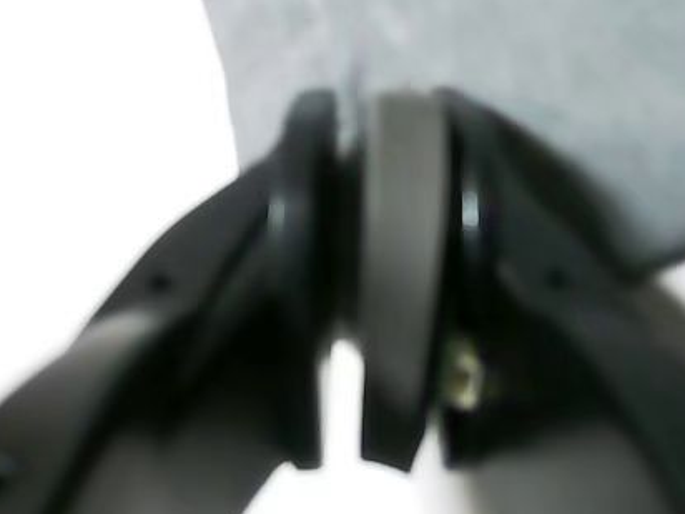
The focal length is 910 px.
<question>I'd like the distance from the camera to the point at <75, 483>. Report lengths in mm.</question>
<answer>About 66mm.</answer>
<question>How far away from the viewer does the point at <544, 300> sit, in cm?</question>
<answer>The point at <544, 300> sits about 8.4cm away.</answer>
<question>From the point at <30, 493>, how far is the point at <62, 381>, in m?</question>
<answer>Roughly 0.012m.</answer>
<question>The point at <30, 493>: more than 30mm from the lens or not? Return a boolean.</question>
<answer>true</answer>
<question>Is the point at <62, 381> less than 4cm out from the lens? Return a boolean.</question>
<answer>false</answer>
